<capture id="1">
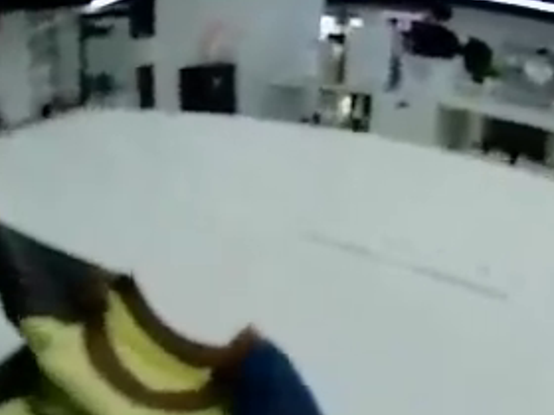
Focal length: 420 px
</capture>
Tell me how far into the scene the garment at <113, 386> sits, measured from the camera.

0.7 ft

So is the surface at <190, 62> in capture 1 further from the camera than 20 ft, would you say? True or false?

False

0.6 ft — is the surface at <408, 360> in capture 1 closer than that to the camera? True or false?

False

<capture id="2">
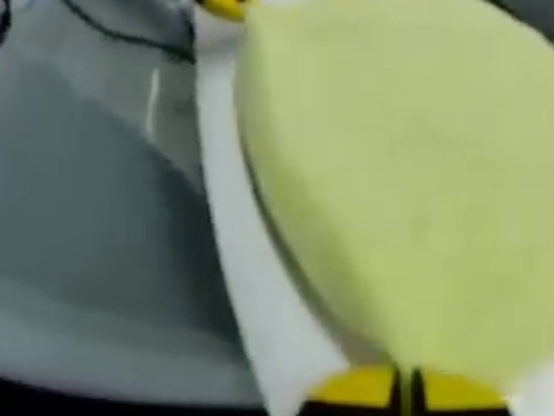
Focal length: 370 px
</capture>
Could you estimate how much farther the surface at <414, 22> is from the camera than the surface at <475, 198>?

0.3 ft

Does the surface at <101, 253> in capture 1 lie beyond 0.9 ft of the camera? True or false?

True

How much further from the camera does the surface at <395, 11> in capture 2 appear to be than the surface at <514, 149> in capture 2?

0.4 ft

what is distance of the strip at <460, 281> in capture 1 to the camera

1.4 ft

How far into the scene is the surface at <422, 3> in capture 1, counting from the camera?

18.8 ft

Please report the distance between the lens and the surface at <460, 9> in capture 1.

18.1 ft

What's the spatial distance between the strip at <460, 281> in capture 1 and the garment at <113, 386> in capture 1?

1.2 ft

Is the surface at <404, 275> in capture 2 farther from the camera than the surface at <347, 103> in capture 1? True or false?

False

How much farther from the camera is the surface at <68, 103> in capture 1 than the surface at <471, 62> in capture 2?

17.9 ft

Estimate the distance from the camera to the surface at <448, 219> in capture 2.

0.4 ft

